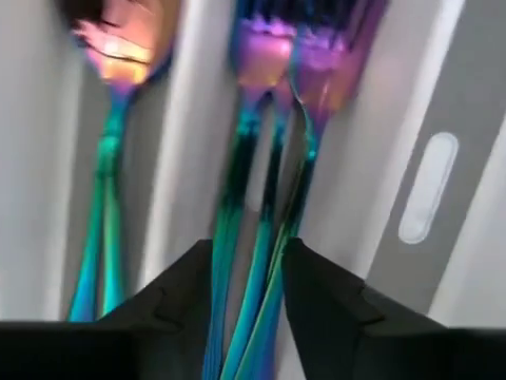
the iridescent fork near (127, 41) relative to the jaws, all three axes please
[centimeters] No need to be exact. Format: JSON Positive means right and down and forward.
=> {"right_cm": -4, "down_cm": -6, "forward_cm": 2}
